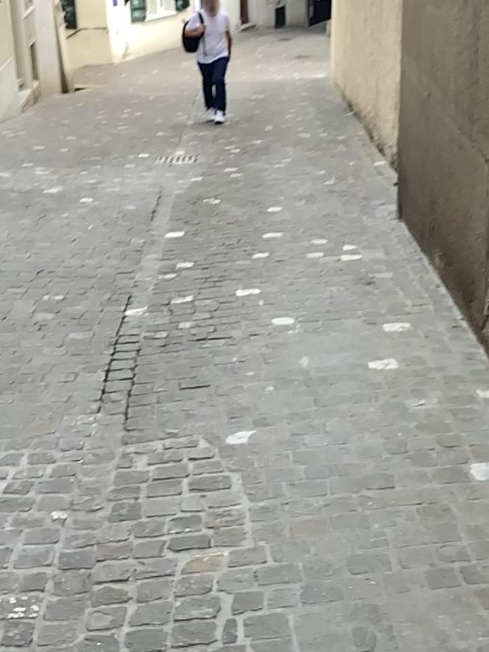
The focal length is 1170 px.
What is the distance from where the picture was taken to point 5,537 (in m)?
3.23

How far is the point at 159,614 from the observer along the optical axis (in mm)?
2827

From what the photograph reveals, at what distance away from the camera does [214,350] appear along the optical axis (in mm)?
4646

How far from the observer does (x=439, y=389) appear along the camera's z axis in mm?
4099

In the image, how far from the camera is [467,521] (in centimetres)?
313

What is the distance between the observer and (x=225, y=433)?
12.6 ft

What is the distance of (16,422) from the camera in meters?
4.02

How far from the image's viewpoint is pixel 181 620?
2.79 m
